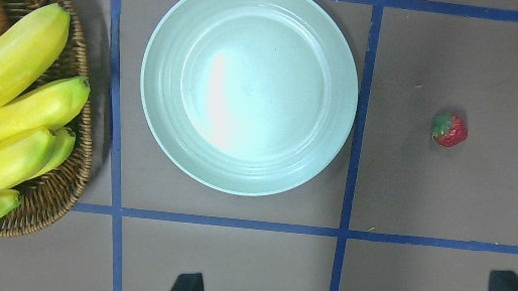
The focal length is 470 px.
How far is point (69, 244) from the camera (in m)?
0.503
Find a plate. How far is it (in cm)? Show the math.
Pixel: (248, 78)
Opposite edges: (141, 86), (357, 86)
Span in pixels = 357 − 141 = 216 px
True span ≈ 19.5 cm
Distance from the camera = focal length × true span ÷ span in pixels = 470 × 19.5 ÷ 216 = 42.4 cm
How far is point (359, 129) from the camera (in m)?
0.465
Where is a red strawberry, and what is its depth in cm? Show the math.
Pixel: (447, 128)
Opposite edges: (441, 114), (454, 144)
Span in pixels = √((454 − 441)² + (144 − 114)²) = 33 px
True span ≈ 3.1 cm
Distance from the camera = focal length × true span ÷ span in pixels = 470 × 3.1 ÷ 33 = 44.2 cm
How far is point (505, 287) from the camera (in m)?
0.131
